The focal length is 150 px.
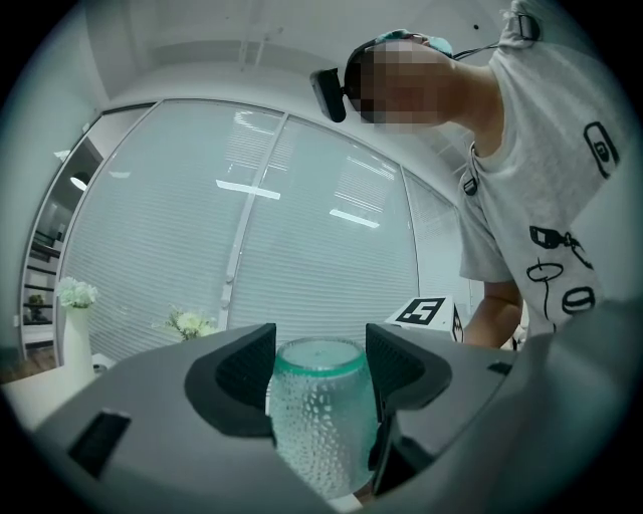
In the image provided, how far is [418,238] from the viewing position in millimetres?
1041

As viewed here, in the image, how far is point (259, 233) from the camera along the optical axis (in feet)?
2.034

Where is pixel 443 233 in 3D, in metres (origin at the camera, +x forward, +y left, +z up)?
(1.258, -1.224, 0.206)

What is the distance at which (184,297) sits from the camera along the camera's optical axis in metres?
0.446

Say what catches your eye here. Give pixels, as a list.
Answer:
- cup [318,426]

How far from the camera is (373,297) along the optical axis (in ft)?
2.476

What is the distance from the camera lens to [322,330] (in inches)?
24.23

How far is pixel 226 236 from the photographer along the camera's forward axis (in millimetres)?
563

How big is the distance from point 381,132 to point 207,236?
1.855 metres

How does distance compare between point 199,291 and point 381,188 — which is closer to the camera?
point 199,291

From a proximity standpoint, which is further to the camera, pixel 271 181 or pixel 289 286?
pixel 271 181

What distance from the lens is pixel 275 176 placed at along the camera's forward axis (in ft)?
2.351

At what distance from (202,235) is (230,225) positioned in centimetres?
12.4

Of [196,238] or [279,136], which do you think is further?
[279,136]

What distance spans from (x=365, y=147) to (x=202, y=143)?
3.885 feet

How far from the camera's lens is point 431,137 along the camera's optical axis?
1639 mm

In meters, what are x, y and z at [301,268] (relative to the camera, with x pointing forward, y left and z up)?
(0.654, 0.080, -0.063)

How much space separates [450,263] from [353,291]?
1193 mm
